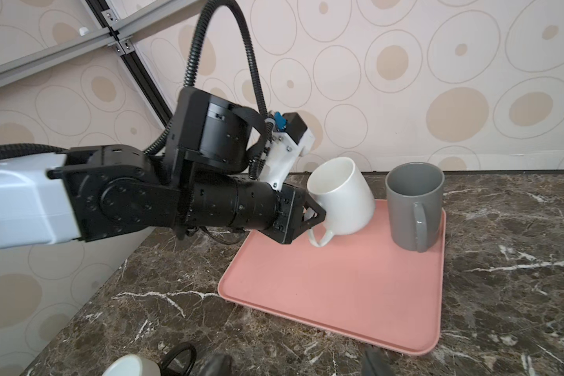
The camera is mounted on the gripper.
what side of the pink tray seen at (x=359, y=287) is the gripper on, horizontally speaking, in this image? Left
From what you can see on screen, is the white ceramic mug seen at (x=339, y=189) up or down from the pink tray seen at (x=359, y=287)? Up
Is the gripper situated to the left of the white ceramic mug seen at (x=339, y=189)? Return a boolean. True
